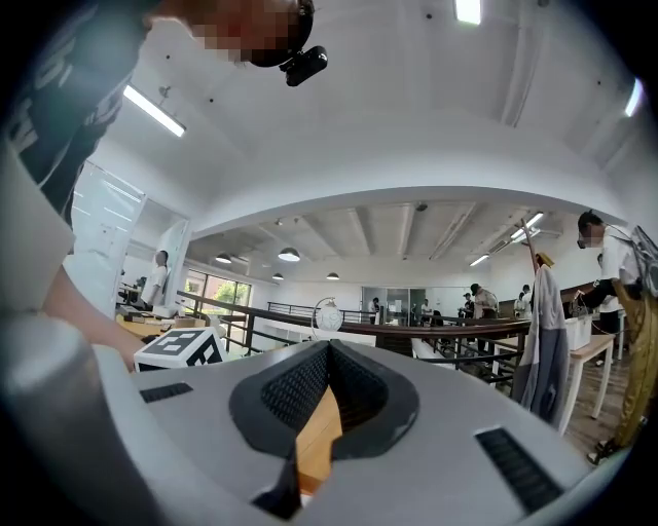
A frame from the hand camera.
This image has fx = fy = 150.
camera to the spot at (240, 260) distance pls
Approximately 530.0 centimeters
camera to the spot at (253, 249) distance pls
Approximately 554.6 centimeters
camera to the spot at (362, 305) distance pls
Approximately 586.8 centimeters
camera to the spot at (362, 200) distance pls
Approximately 143.3 centimeters
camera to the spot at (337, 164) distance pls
Approximately 153.2 centimeters
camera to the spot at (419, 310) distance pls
Approximately 525.4 centimeters
